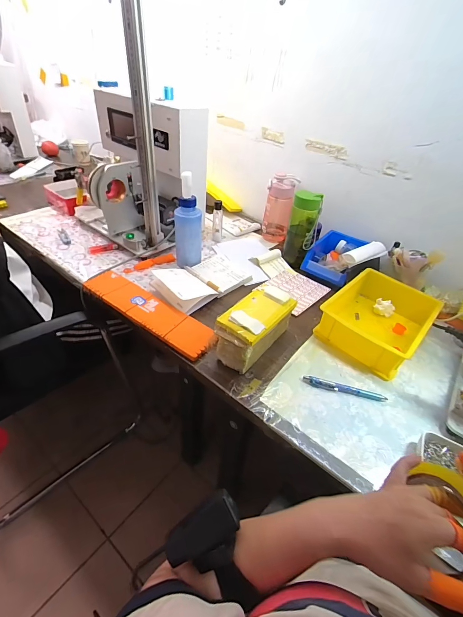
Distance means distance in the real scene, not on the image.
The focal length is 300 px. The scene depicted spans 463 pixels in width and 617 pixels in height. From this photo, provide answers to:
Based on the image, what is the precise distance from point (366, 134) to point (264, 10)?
0.408 m

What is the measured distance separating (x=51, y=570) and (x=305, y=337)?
0.912 metres

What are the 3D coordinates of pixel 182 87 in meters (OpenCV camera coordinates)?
(-0.157, -0.709, 0.965)

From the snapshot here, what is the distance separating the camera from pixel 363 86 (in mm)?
692

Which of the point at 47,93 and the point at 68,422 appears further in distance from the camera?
the point at 47,93

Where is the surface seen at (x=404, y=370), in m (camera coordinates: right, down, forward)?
(0.324, 0.116, 0.564)

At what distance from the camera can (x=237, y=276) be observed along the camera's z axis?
29.57 inches

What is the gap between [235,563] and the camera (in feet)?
0.895

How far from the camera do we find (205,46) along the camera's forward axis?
2.870ft

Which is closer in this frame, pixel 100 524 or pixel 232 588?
pixel 232 588

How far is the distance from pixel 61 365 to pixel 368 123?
95.4cm

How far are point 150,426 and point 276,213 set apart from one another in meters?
0.855

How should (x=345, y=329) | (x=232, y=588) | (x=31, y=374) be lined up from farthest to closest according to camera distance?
1. (x=31, y=374)
2. (x=345, y=329)
3. (x=232, y=588)

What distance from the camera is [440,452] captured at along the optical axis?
1.405 feet

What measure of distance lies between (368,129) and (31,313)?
90.5cm

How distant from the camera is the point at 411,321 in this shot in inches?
25.54

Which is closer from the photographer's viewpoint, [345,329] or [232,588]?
[232,588]

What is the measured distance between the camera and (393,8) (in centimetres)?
61.9

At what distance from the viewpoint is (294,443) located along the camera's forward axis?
1.467 feet

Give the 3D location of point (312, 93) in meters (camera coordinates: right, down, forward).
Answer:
(0.203, -0.543, 0.759)

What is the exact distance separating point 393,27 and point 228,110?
0.448 metres

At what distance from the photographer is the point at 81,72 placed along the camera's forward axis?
1252 millimetres

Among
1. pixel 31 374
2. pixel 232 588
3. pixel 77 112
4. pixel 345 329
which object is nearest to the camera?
pixel 232 588
